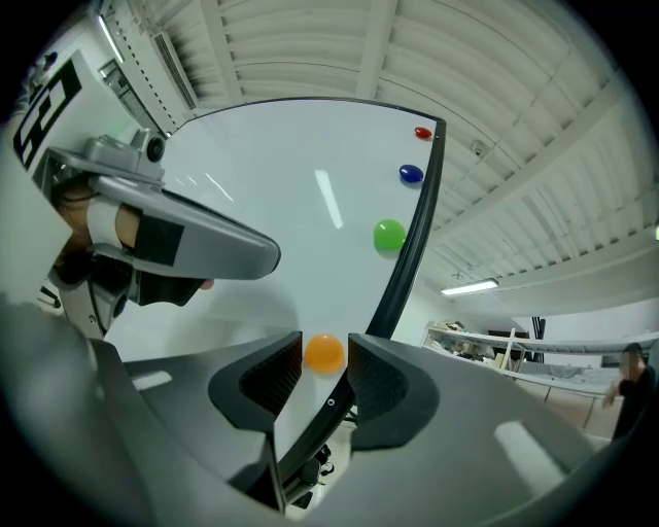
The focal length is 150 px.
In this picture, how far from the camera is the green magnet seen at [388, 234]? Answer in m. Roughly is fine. 0.14 m.
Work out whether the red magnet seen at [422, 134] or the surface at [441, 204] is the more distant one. The surface at [441, 204].
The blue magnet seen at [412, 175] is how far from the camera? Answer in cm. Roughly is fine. 16 cm.
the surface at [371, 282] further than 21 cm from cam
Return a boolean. False
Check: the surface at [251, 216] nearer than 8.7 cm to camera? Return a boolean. False
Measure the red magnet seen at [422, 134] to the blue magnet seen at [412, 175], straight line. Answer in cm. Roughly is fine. 13 cm.
